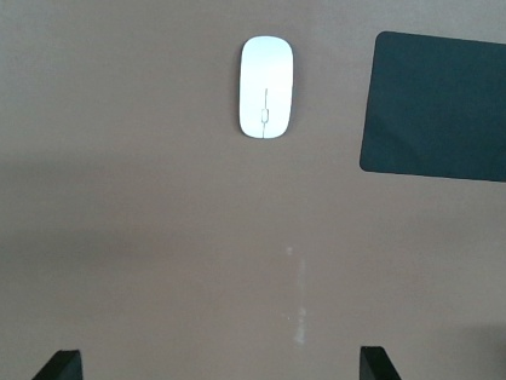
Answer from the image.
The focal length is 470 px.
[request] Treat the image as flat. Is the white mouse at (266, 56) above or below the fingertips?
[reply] above
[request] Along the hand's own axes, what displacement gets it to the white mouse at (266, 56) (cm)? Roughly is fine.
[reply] 2 right, then 17 up, then 37 forward
